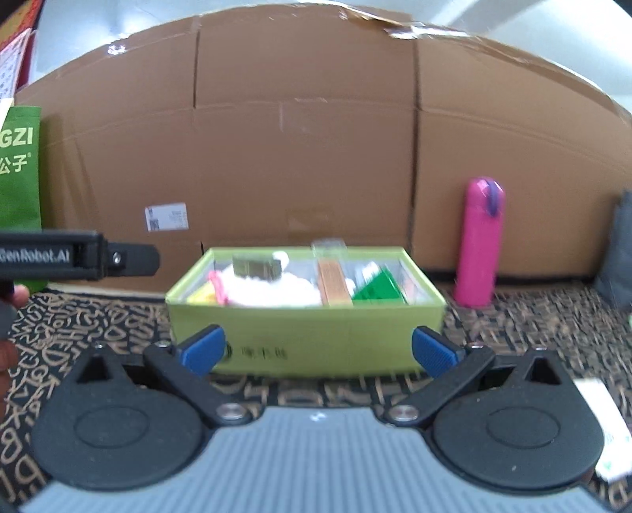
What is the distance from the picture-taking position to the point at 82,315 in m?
0.354

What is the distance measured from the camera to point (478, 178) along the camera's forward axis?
0.422m

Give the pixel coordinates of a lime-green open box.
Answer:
(308,336)

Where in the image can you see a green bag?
[20,166]

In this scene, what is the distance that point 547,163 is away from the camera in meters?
0.410

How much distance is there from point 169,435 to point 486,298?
47.8 centimetres

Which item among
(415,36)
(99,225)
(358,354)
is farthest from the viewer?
(99,225)

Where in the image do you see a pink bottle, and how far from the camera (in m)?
[480,241], 0.392 m

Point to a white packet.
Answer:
[604,426]

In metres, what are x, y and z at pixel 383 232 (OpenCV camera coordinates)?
(0.105, -0.036, 0.458)

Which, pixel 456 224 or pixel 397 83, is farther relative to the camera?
pixel 456 224

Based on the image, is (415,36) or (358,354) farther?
(415,36)

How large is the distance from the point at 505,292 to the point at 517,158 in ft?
0.798

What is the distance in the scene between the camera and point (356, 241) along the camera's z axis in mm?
460

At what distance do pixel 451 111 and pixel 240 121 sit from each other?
12.89 inches

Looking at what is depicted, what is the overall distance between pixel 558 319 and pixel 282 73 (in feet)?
1.896

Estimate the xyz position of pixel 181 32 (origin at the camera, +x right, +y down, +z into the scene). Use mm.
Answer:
(-218, -358, 330)

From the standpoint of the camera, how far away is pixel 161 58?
0.342m

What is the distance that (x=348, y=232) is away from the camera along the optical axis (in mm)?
455

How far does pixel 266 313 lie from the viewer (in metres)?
0.261

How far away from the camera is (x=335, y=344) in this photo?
0.273 meters
